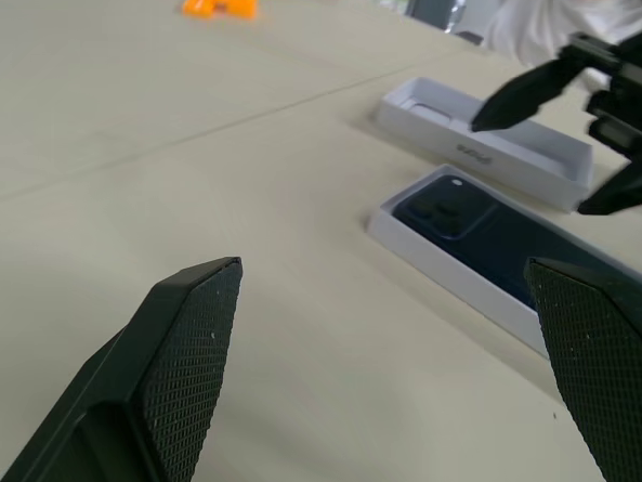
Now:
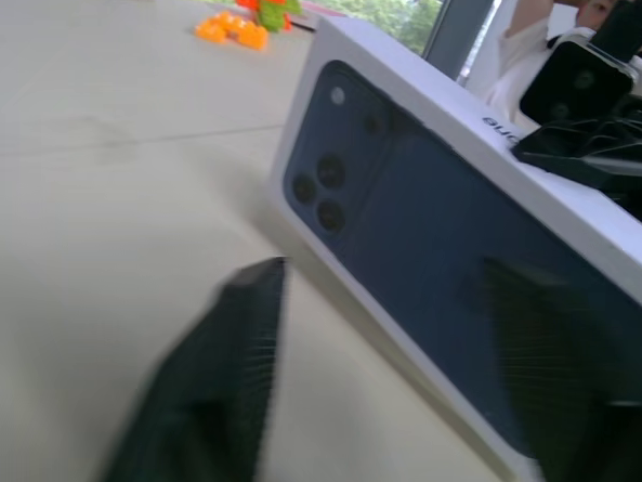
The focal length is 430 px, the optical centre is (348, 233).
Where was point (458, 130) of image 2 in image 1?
moved
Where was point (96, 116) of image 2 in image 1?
[101, 125]
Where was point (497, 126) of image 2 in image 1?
moved
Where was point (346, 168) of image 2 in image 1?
moved
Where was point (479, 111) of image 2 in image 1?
moved
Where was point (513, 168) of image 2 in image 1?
moved
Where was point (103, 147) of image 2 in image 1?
[115, 159]
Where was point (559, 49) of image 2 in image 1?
moved
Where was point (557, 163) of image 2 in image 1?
moved
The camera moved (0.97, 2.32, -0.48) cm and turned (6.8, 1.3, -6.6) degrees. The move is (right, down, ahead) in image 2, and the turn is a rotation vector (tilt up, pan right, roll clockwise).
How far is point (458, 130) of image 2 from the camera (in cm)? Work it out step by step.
In image 1: it moved, so can't triangulate
Depth by eye ≈ 14.6 cm
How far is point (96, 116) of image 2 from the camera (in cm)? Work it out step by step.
In image 1: (101, 125)
Lens distortion: small
With the camera's turn undone = (101, 125) rotated by (-6.8, -1.3, 6.6) degrees = (106, 149)
Disparity in y = 149 - 116 = 33 px
Pixels from centre = 149 - 233 = -84 px
Depth = (focal length · move down - pixels from centre · move ahead) / disparity = (430 · 2.32 - (-84) · (-0.48)) / 33 = (997.6 - 40.32) / 33 = 957.28 / 33 = 29.0 cm
